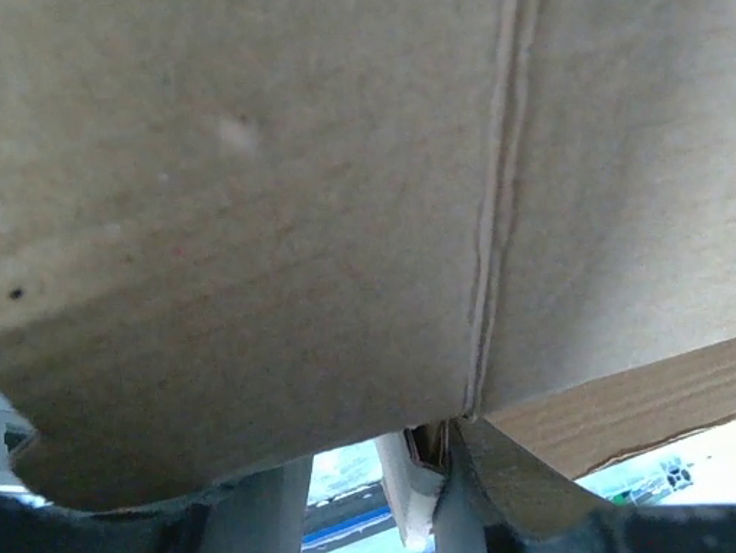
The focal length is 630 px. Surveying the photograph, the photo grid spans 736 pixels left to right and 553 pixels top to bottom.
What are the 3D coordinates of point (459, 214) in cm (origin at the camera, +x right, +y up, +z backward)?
(1.0, 0.6, -6.5)

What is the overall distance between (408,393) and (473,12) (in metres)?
0.049

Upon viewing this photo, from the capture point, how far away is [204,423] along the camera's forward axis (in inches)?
2.94

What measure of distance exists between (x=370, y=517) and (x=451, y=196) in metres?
0.324

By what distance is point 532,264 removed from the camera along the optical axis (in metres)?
0.074

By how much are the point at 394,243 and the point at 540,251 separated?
0.063 ft

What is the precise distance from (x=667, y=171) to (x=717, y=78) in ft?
0.036

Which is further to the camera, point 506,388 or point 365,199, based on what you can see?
point 506,388

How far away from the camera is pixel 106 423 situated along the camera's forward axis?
0.070 meters

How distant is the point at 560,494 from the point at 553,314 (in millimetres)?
23

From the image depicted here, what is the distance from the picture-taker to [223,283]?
0.062 meters

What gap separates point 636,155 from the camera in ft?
0.220

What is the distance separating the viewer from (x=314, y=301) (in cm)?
6.7

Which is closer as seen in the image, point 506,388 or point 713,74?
point 713,74

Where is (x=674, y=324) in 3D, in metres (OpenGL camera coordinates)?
(0.046, -0.007, -0.091)

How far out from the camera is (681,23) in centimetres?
5.8

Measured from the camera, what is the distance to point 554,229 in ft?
0.233

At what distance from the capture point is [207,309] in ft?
0.209

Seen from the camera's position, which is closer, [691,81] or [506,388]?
[691,81]

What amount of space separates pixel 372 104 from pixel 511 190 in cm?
1.9

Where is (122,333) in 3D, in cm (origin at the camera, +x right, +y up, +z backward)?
(-2.4, -0.6, -6.3)
